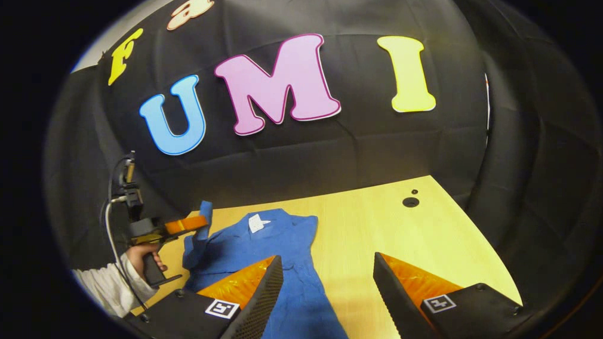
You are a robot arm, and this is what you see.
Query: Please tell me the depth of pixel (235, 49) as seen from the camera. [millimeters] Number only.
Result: 465
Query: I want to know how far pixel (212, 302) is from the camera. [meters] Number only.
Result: 0.065
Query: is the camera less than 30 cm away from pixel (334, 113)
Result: Nope.
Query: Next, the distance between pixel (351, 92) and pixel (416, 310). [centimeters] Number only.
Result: 56.7
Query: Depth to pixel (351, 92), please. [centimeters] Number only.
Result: 50.5
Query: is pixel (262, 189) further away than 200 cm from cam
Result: Nope.
